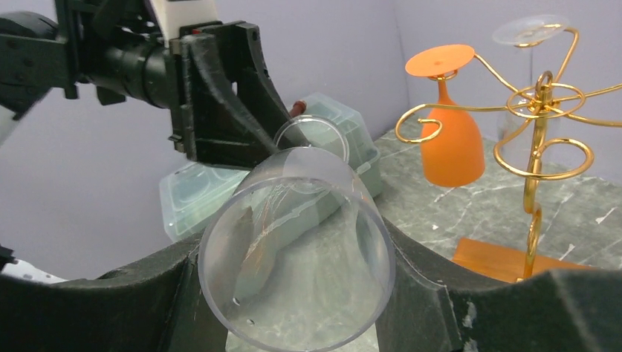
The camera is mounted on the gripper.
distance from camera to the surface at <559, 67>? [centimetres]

53.2 cm

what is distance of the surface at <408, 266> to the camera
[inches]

3.2 in

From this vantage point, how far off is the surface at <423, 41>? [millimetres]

765 mm

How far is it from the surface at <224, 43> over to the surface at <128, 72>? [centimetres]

8.3 cm

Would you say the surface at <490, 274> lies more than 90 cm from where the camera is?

No

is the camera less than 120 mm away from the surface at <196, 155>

No

